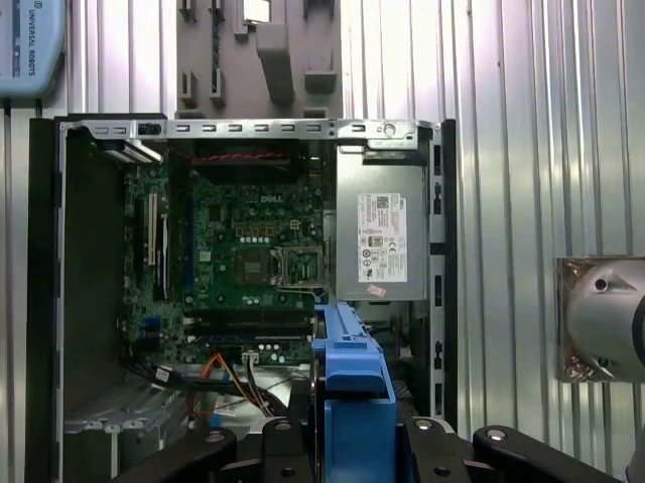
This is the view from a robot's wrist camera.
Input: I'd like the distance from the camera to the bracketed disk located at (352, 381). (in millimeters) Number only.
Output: 121
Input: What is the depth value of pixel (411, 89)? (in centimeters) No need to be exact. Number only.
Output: 52
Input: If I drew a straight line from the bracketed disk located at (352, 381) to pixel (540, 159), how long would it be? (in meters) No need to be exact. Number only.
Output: 0.51
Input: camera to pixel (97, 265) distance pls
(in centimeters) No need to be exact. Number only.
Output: 41
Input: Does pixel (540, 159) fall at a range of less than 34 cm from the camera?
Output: no
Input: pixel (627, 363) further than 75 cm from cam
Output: no
